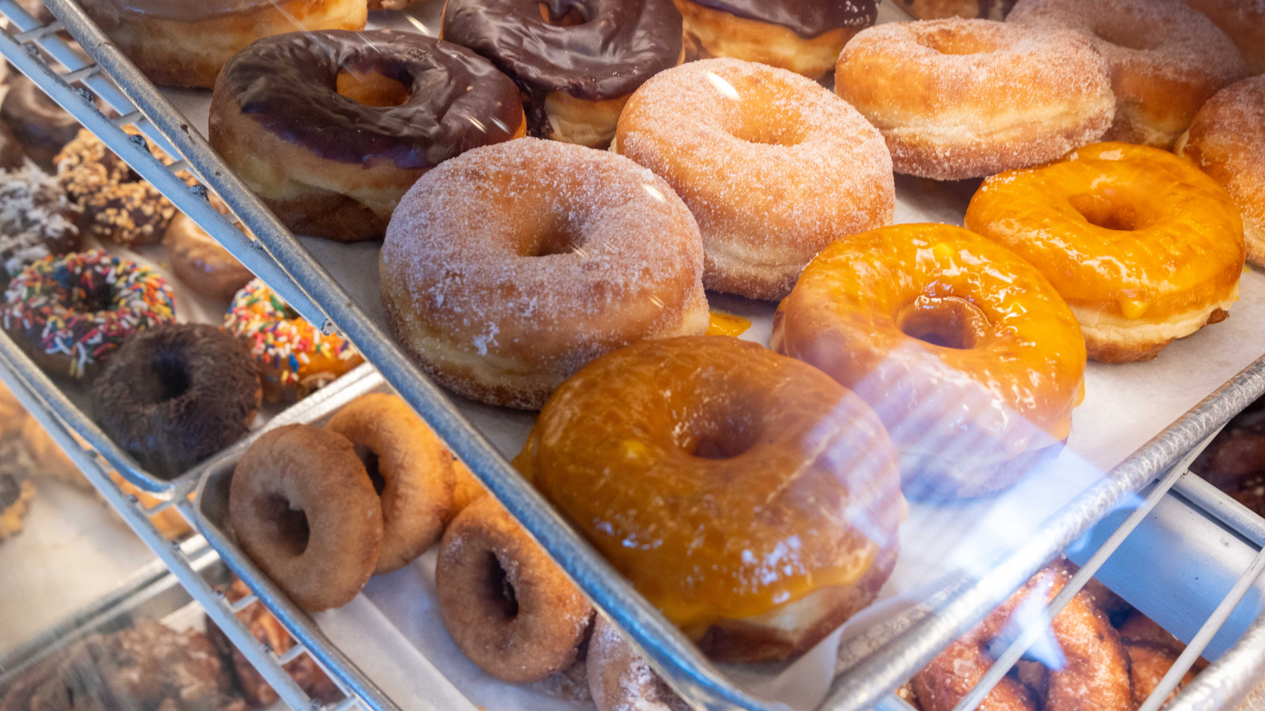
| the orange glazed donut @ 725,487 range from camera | 336 mm |
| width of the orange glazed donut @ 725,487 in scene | 99 mm |
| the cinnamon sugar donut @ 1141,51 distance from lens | 486 mm |
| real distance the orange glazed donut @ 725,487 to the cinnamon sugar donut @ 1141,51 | 275 mm |
